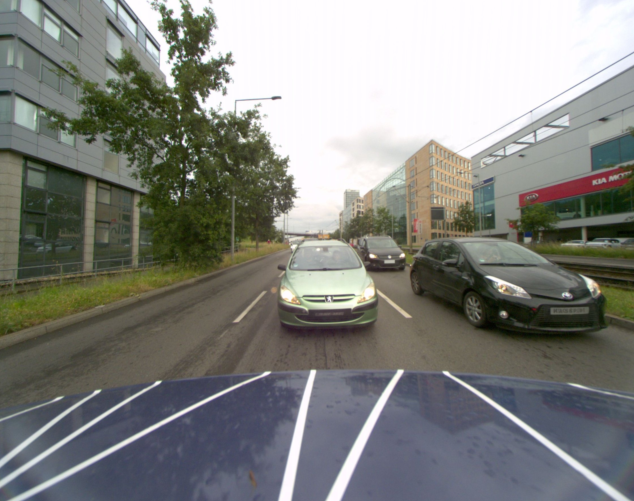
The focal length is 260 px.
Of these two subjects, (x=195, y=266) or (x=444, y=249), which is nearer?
(x=444, y=249)

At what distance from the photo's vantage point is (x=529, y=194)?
1598 inches

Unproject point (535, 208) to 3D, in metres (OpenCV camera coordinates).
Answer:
(24.48, -4.72, 29.09)

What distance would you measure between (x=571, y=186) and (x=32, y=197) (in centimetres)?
5494

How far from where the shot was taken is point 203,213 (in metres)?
10.9

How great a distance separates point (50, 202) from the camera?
17.2 m

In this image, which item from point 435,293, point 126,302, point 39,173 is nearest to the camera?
point 435,293

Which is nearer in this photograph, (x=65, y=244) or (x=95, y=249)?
(x=65, y=244)

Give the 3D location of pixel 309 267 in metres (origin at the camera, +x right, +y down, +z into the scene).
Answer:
(-0.17, 0.38, 6.04)

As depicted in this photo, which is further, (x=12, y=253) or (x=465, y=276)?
(x=12, y=253)

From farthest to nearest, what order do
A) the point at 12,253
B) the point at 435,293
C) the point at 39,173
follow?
the point at 39,173
the point at 12,253
the point at 435,293

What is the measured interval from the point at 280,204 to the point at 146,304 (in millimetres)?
19916

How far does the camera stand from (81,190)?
19406 millimetres

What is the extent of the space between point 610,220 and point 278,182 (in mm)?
38215

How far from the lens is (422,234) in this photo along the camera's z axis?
75358 millimetres

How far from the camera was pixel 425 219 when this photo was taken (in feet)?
242

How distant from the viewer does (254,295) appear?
26.1 ft

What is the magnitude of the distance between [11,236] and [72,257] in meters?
4.13

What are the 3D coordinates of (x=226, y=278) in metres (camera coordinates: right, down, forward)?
(-4.11, 1.25, 11.67)

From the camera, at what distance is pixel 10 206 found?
1487 centimetres

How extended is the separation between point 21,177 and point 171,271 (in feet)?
42.3

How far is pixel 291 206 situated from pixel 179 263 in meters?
18.9

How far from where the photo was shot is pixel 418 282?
6684 mm
